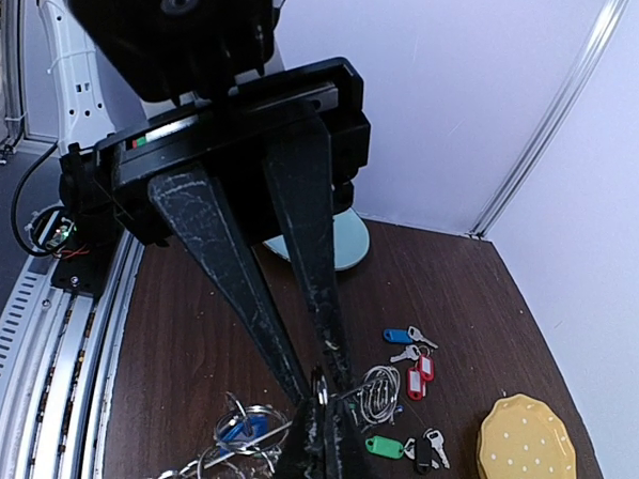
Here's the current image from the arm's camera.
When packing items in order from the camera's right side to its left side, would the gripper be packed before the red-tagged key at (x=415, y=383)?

no

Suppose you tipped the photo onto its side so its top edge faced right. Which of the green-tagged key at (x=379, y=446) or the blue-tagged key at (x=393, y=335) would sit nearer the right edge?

the blue-tagged key

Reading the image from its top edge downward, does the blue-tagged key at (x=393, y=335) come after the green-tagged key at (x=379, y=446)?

no

